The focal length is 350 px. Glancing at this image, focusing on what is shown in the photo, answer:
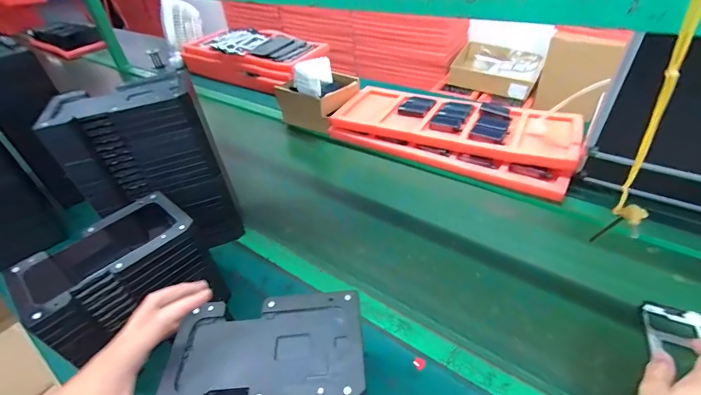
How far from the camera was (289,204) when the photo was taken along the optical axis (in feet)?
2.551

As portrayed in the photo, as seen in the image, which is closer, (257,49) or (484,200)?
(484,200)

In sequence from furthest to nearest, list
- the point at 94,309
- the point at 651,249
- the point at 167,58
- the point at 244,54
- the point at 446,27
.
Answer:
the point at 446,27, the point at 167,58, the point at 244,54, the point at 651,249, the point at 94,309

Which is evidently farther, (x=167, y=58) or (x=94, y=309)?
(x=167, y=58)

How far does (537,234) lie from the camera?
2.076ft

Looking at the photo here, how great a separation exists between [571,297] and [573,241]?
0.123 meters

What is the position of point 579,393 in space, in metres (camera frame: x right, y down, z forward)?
(0.280, 0.240, 0.423)

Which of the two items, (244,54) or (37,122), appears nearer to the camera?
(37,122)

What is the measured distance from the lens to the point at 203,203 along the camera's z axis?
1.863 feet

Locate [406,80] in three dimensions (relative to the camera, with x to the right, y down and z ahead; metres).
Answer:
(0.365, -0.764, 2.253)

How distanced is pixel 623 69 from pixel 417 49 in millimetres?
1760

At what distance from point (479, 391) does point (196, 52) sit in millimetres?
1332

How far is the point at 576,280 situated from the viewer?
55.2cm

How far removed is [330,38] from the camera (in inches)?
88.05

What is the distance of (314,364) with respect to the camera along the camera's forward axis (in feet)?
1.077

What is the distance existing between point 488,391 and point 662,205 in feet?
1.669

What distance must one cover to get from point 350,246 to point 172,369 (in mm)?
359

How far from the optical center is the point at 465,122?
82.3 cm

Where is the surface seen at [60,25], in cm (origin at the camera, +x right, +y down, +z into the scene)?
(-125.9, -74.5, 149.6)

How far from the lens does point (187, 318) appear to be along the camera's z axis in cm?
36.4

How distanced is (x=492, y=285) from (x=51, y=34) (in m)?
2.001

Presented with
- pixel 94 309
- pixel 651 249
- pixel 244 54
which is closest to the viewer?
pixel 94 309

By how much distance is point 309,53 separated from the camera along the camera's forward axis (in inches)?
47.75
